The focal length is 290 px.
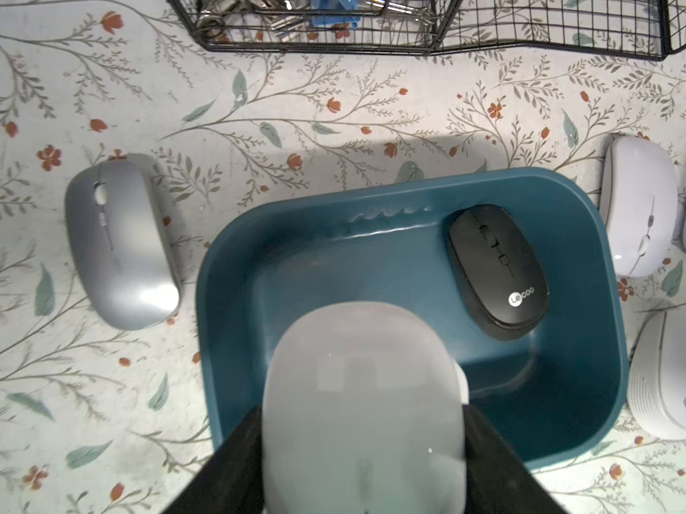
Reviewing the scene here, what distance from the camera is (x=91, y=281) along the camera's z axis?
0.656ft

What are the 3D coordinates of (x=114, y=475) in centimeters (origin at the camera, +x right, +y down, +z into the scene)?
(-16.1, 14.5, 21.3)

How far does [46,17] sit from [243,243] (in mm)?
227

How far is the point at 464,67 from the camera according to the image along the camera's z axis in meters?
0.237

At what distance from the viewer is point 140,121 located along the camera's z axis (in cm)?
22.4

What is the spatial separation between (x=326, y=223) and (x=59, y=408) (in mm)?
225

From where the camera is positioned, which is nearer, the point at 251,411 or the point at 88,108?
the point at 251,411

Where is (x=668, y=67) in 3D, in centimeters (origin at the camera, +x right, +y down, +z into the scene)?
(29.6, -16.1, 24.5)

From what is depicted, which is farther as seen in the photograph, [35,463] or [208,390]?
[35,463]

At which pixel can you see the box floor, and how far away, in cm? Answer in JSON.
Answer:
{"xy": [349, 276], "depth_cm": 22.3}

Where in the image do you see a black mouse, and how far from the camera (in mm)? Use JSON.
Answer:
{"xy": [497, 270], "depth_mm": 201}

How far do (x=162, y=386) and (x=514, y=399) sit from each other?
0.859ft

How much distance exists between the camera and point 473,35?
0.782 ft

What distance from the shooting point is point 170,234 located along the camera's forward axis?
0.732ft

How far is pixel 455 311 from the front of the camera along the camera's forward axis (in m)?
0.225

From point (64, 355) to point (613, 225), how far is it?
1.381ft

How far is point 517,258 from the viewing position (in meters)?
0.203

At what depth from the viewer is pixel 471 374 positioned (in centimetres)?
22.2

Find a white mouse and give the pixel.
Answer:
(362, 357)

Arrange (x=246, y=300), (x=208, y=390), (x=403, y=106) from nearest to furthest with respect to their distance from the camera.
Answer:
(x=208, y=390) < (x=246, y=300) < (x=403, y=106)
